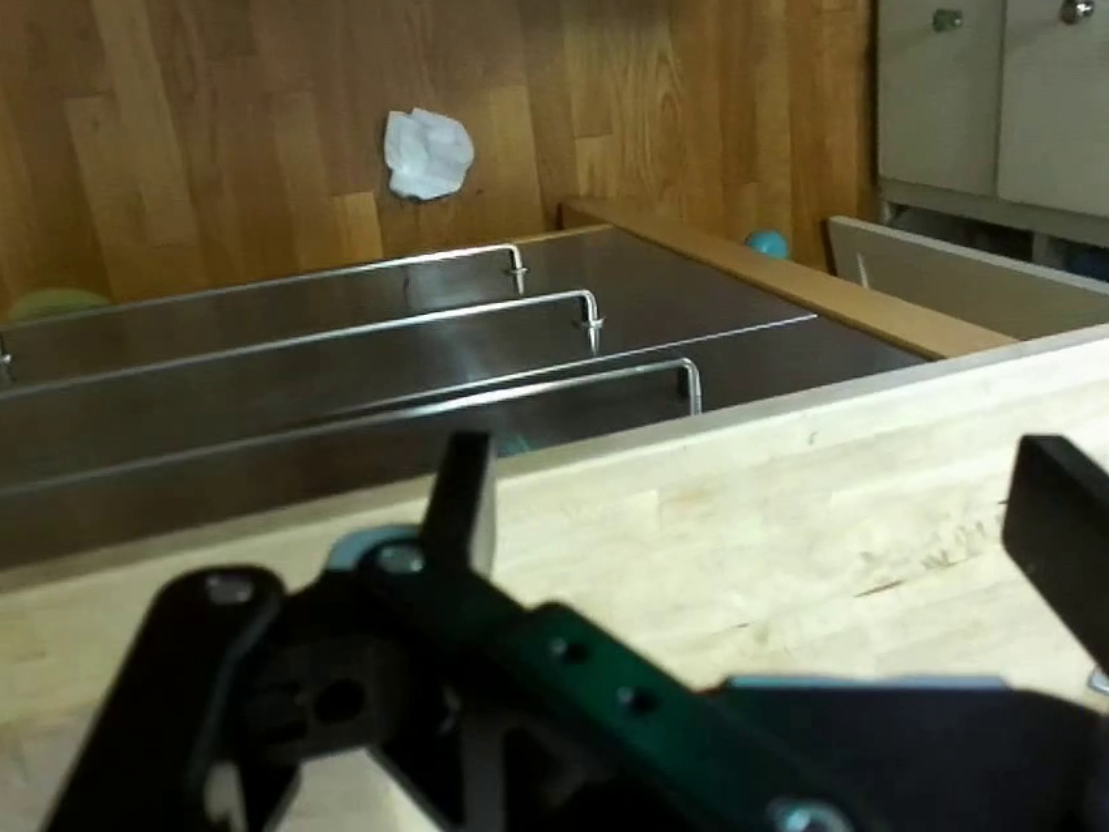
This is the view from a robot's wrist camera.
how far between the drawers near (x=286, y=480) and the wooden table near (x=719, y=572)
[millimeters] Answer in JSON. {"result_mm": 231}
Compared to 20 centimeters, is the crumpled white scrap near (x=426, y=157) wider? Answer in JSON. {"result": false}
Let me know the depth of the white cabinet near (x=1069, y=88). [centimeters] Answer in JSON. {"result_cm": 106.2}
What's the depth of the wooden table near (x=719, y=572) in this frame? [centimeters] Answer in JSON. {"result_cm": 50.0}
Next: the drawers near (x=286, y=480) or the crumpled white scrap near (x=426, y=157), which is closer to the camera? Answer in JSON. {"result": "drawers"}
